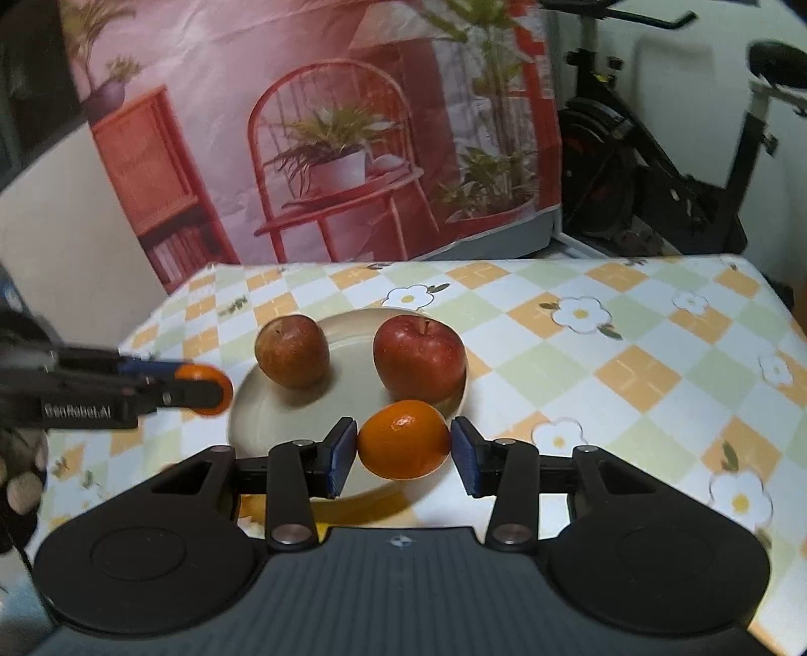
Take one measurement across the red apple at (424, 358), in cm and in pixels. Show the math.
Real size ≈ 6.5 cm
Endpoints: (373, 351), (465, 365)
Apparent size = √((465 - 373)² + (365 - 351)²) = 93 px
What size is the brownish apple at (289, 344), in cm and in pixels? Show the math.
Real size ≈ 6.3 cm
Endpoints: (280, 317), (304, 388)
Apparent size = √((304 - 280)² + (388 - 317)²) = 75 px
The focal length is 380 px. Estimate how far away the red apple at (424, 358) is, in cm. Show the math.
Distance = focal length × real size / apparent size = 380 × 6.5 / 93 = 26.6 cm
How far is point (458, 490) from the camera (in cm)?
22.1
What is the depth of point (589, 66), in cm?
83.0
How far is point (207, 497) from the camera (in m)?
0.064
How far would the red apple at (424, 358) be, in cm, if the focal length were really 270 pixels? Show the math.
Distance = focal length × real size / apparent size = 270 × 6.5 / 93 = 18.9 cm
